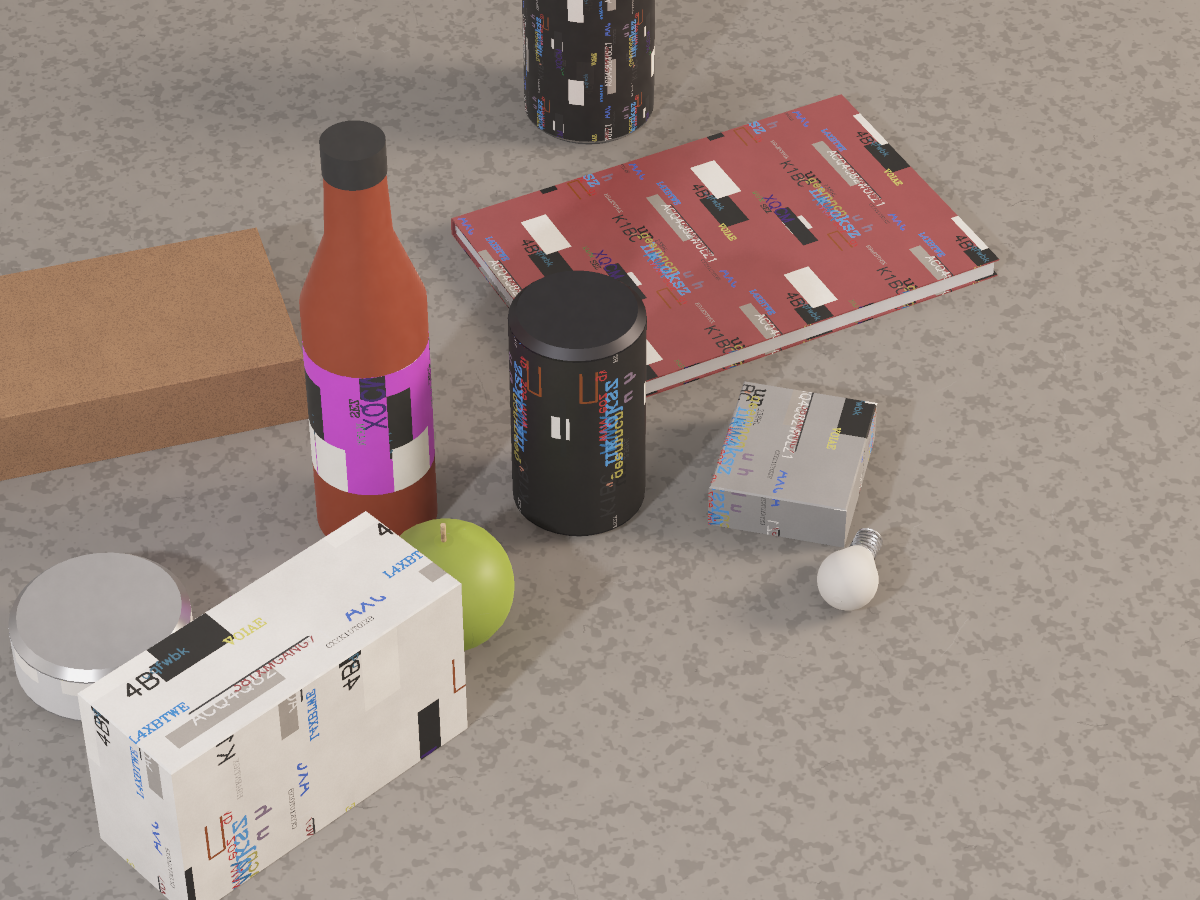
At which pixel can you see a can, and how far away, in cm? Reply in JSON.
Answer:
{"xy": [578, 402], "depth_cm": 154.8}

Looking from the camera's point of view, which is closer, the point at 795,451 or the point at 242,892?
the point at 242,892

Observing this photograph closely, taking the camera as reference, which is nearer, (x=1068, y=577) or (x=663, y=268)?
(x=1068, y=577)

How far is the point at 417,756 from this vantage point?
150.0cm

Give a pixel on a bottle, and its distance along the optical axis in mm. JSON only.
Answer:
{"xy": [366, 348], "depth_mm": 1515}

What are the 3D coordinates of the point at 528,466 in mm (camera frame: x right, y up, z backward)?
(-35, -8, -1591)

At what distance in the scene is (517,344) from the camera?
1544 mm

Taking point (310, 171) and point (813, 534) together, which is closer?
point (813, 534)

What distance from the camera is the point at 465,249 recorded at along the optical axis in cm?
177.7

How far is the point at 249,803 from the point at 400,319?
24.1cm

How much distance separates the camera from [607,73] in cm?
181.1

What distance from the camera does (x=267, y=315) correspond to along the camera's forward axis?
167.3 centimetres

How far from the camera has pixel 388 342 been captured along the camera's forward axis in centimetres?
151.6

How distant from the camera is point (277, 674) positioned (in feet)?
4.634

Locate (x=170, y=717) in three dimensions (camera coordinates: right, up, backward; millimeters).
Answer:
(-183, -114, -1394)

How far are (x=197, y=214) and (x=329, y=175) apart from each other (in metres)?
0.347

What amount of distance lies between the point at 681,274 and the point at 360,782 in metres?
0.392

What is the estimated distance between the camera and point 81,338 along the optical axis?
166.0 centimetres

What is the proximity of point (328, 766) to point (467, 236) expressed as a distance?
41.0 centimetres
